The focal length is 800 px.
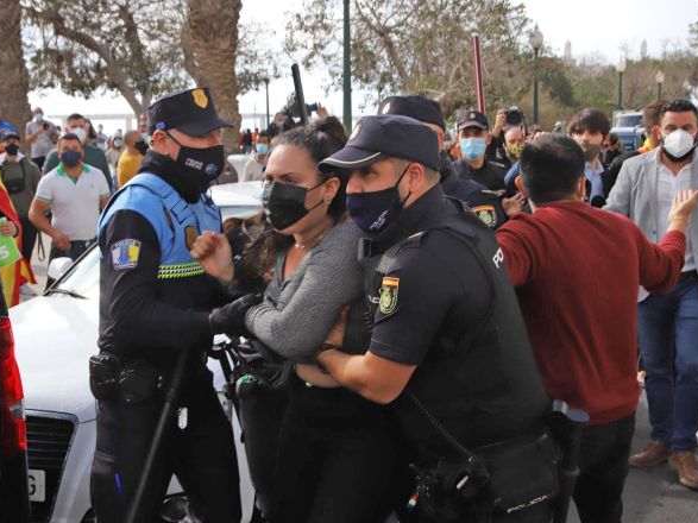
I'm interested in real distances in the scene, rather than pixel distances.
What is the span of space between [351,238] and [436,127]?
1510mm

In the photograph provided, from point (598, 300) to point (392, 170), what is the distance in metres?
0.88

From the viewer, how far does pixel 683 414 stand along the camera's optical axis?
429 centimetres

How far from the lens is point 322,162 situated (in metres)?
2.22

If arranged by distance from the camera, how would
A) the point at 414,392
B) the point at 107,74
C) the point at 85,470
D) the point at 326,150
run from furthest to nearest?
1. the point at 107,74
2. the point at 85,470
3. the point at 326,150
4. the point at 414,392

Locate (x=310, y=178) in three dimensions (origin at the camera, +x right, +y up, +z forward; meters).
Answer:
(-0.12, 0.26, 2.50)

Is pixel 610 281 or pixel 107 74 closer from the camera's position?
pixel 610 281

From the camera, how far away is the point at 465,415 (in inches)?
83.6

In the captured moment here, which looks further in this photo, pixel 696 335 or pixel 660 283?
pixel 696 335

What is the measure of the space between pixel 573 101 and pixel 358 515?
6566cm

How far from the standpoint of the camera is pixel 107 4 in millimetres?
26844

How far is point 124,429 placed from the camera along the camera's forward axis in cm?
268

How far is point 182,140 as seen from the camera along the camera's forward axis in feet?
9.48

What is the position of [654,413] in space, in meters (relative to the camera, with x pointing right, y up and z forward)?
(1.71, -0.85, 4.47)

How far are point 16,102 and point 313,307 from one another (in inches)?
607

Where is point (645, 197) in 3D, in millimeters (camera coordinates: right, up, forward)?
(1640, 352, 4430)

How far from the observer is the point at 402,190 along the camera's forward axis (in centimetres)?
218

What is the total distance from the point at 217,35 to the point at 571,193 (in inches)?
425

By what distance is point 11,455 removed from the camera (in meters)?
2.29

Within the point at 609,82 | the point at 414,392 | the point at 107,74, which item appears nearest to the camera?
the point at 414,392

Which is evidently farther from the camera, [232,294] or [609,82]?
[609,82]

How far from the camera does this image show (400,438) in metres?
2.39

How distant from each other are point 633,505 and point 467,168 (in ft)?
7.37
